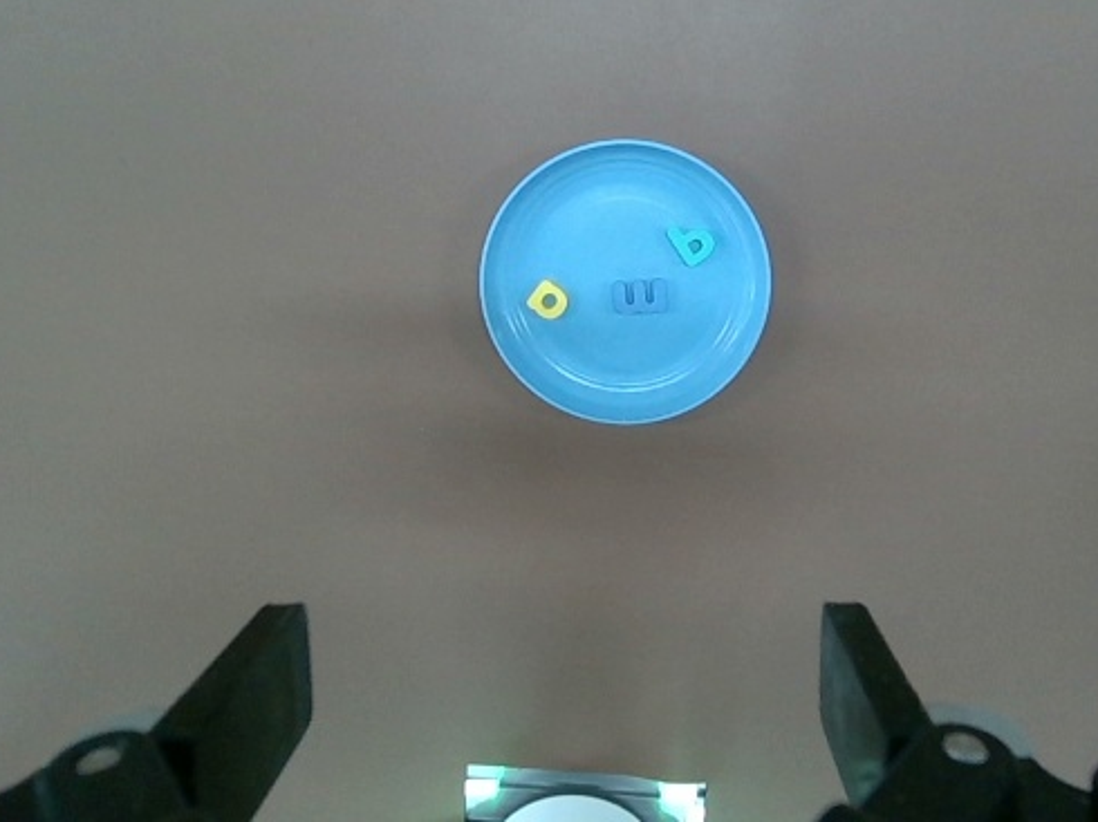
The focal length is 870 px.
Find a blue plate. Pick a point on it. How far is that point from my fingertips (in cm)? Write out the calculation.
Where the fingertips would meet: pixel (568, 622), depth ≈ 16.4 cm
Blue plate: pixel (624, 256), depth ≈ 60.9 cm
Ahead = object depth − fingertip depth = 60.9 − 16.4 = 44.5 cm
Right of the fingertips ≈ 1.1 cm
Down from the fingertips ≈ -8.9 cm
Distance = √(ahead² + right² + down²) = √(44.5² + 1.1² + (-8.9)²) = 45.4 cm
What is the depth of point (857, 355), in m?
0.629
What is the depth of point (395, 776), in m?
0.704
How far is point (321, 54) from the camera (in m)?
0.589
